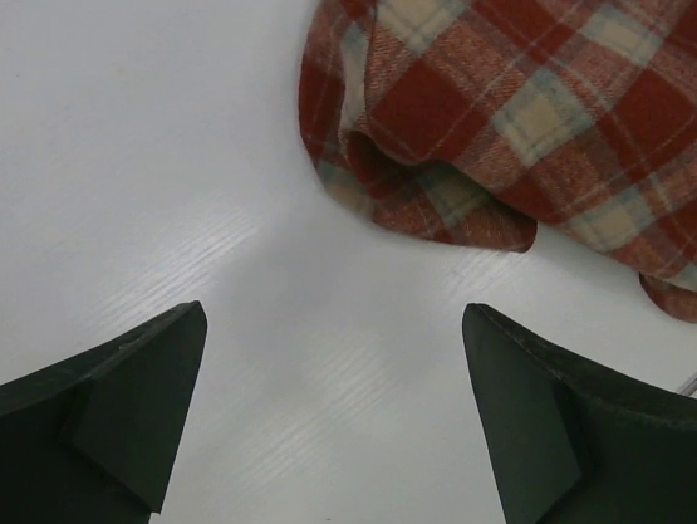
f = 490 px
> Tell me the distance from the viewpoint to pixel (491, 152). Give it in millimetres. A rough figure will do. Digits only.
275
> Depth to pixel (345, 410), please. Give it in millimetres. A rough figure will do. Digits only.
328
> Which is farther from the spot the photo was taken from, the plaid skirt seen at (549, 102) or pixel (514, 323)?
plaid skirt seen at (549, 102)
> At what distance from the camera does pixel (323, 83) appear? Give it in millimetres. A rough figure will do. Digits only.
302
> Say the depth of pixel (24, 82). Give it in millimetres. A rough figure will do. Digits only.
293
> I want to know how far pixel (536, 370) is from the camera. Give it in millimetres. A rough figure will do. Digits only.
92
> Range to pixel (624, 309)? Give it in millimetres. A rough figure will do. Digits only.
361
